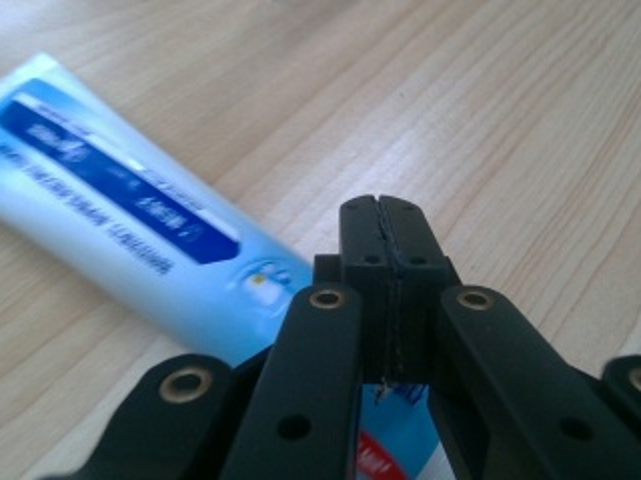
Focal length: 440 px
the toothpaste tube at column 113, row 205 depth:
12.2 centimetres
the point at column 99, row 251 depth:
12.0 centimetres
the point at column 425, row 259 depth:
8.5 centimetres
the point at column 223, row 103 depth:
17.1 centimetres
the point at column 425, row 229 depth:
9.8 centimetres
